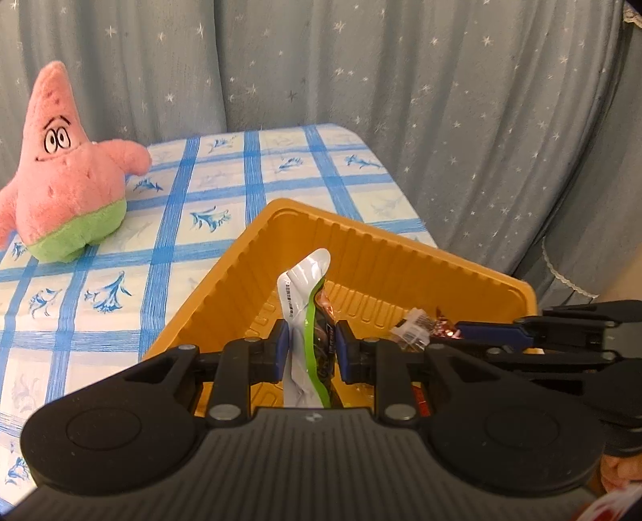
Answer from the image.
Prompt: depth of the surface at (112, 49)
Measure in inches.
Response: Roughly 16.4 inches

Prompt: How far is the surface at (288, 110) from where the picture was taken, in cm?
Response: Roughly 60.7 centimeters

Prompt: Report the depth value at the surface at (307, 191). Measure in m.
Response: Roughly 0.412 meters

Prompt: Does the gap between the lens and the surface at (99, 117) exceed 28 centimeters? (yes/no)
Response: Yes

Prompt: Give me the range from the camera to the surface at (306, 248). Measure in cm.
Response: Roughly 29.2 centimeters

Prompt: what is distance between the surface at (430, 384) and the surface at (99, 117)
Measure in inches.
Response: Roughly 30.0 inches

